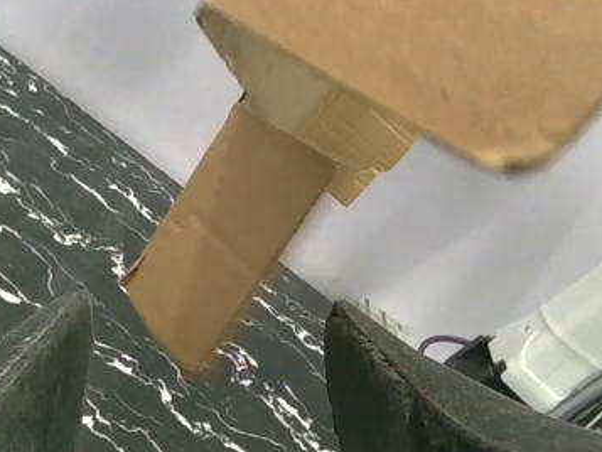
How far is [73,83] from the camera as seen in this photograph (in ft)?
2.49

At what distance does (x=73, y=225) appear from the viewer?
0.56m

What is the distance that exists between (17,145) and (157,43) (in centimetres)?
23.4

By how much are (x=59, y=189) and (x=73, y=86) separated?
22.1 cm

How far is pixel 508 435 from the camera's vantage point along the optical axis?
0.250ft

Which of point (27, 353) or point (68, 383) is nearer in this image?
point (27, 353)

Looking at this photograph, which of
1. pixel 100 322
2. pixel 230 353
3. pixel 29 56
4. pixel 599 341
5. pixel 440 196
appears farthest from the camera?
pixel 440 196

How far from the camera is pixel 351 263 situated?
2.860 feet

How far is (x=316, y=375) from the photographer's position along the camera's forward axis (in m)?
0.67

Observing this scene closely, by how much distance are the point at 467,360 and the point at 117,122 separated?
471mm

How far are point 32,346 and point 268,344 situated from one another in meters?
0.55

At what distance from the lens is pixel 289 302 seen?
743 mm

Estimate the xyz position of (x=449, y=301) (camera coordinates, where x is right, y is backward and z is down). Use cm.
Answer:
(19.0, -88.9, 9.8)

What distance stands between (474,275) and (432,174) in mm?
149

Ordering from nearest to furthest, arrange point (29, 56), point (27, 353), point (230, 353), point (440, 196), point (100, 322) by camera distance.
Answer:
1. point (27, 353)
2. point (100, 322)
3. point (230, 353)
4. point (29, 56)
5. point (440, 196)

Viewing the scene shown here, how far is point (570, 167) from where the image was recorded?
31.92 inches

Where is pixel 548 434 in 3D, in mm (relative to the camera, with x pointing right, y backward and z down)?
(27, -77, 23)

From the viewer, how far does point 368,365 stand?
10.9 centimetres

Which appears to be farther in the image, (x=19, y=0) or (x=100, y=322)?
(x=19, y=0)

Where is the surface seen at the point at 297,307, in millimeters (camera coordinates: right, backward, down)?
(-5, -749, 92)

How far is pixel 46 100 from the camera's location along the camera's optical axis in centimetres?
69.8

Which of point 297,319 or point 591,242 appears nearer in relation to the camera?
point 297,319

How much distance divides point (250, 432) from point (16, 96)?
0.42m
